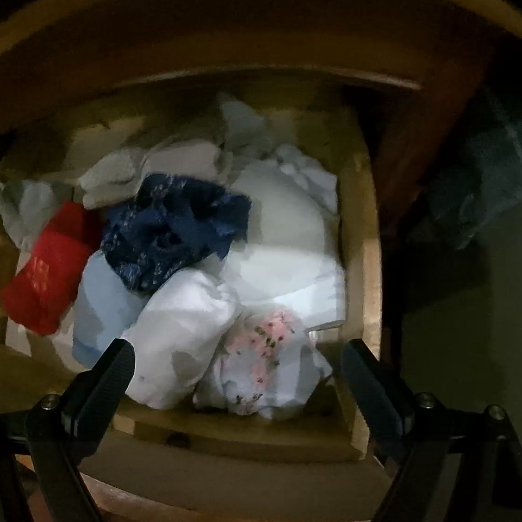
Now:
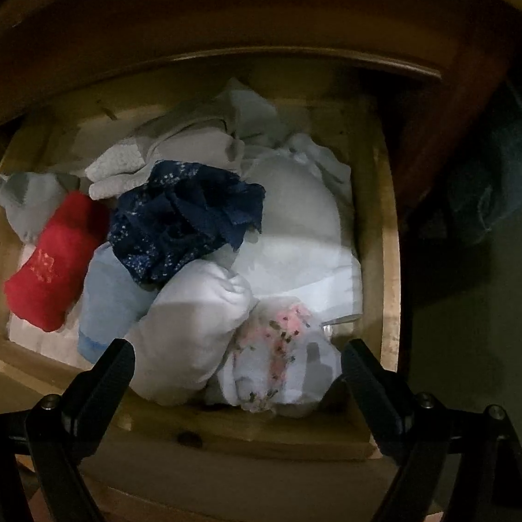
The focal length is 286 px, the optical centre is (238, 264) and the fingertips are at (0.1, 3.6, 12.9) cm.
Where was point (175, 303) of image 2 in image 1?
[164, 310]
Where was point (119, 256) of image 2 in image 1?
[112, 264]
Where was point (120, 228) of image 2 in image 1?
[112, 238]
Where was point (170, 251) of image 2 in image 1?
[160, 260]
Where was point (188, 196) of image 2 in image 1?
[175, 208]
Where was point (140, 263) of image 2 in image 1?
[131, 271]
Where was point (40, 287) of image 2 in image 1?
[36, 293]
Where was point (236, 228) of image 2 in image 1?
[222, 239]
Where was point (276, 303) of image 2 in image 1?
[261, 310]
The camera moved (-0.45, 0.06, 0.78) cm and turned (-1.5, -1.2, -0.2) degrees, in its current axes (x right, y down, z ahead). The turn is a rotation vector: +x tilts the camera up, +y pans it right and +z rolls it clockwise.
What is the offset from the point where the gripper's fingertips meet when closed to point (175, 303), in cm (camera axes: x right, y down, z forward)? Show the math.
Match in image 1: (164, 310)
Lens distortion: small
With the camera's turn undone = (164, 310) rotated by (1.5, 1.2, 0.2) degrees = (170, 302)
Parallax in x = 170 - 175 = -5 px, too small to triangulate
Depth by eye ≈ 15.6 cm
Right of the camera ≈ -3.6 cm
Down from the camera ≈ 2.2 cm
From the fingertips = (right, down, depth) - fingertips = (-3.6, 2.2, 15.6) - (0.1, 3.6, 12.9) = (-3.7, -1.4, 2.7) cm
Would the fingertips close on that exact spot? no
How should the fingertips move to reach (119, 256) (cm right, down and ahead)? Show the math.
Match in image 1: (112, 264)
Lens distortion: small
With the camera's turn undone = (112, 264) rotated by (1.5, 1.2, 0.2) degrees = (119, 256)
Parallax in x = 119 - 119 = 0 px, too small to triangulate
Depth by eye ≈ 16.3 cm
Right of the camera ≈ -7.2 cm
Down from the camera ≈ -0.5 cm
From the fingertips = (right, down, depth) - fingertips = (-7.2, -0.5, 16.3) - (0.1, 3.6, 12.9) = (-7.3, -4.1, 3.4) cm
Would the fingertips close on that exact spot? no
